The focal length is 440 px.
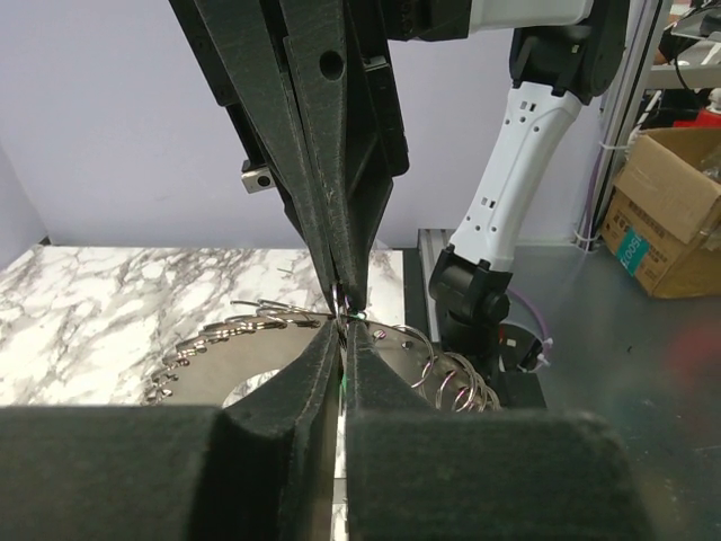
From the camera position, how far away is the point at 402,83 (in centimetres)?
68.5

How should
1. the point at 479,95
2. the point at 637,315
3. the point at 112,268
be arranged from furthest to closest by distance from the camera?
the point at 112,268 > the point at 479,95 > the point at 637,315

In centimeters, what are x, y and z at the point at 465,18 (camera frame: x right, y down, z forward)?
(6.6, -16.5, 28.0)

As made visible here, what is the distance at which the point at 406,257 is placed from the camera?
783 millimetres

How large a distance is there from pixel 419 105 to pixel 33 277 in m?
0.715

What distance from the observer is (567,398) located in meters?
0.525

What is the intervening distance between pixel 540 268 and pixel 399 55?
16.13 inches

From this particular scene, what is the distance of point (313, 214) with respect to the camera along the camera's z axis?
0.146 metres

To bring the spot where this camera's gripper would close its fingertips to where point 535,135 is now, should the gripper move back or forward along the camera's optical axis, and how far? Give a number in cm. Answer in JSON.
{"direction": "forward", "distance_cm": 28.8}

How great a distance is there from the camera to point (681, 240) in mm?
598

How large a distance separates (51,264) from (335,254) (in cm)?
84.3

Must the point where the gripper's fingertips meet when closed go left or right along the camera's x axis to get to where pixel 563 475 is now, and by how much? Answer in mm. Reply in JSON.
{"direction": "right", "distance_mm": 20}

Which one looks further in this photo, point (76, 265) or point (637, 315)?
point (76, 265)

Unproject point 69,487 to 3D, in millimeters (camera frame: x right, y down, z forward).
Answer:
(-20, 15, 30)

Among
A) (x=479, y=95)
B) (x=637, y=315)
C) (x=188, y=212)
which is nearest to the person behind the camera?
(x=637, y=315)

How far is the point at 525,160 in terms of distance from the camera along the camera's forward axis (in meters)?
0.448

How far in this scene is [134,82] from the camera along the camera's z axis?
70.3 cm

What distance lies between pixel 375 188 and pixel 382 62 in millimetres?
50

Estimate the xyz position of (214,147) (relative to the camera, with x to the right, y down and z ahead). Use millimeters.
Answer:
(-257, -222, 758)

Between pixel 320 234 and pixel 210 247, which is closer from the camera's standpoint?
pixel 320 234

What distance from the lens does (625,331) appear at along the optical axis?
612 millimetres

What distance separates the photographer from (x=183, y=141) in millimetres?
755

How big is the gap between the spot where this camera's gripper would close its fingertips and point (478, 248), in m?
0.366

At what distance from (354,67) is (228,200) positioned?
0.705m

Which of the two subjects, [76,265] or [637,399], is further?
[76,265]

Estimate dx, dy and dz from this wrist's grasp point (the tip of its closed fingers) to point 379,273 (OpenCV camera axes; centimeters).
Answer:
(3.3, -2.3, 59.4)

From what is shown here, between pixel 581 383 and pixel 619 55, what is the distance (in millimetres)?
367
